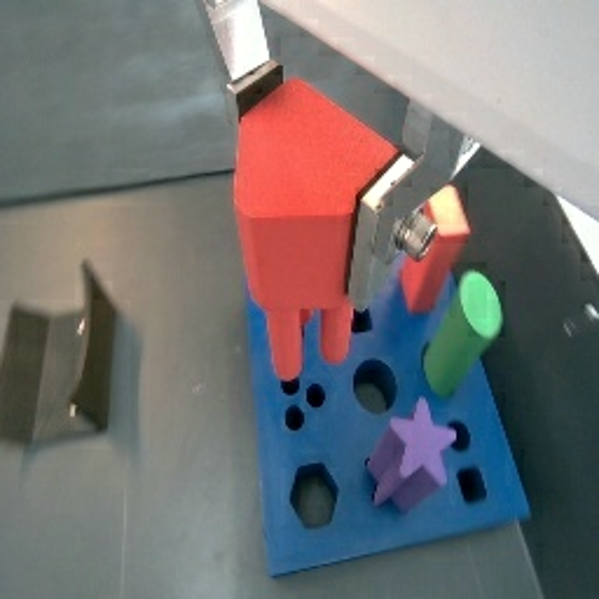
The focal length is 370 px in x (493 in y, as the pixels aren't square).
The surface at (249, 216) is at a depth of 11 centimeters.
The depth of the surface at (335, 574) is 34 centimeters.
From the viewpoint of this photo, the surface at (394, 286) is 40 centimeters away.
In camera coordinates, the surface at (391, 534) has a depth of 31 centimeters.
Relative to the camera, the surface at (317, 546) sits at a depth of 31 centimeters.
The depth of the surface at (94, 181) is 52 centimeters.
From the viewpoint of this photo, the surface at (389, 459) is 27 centimeters away.
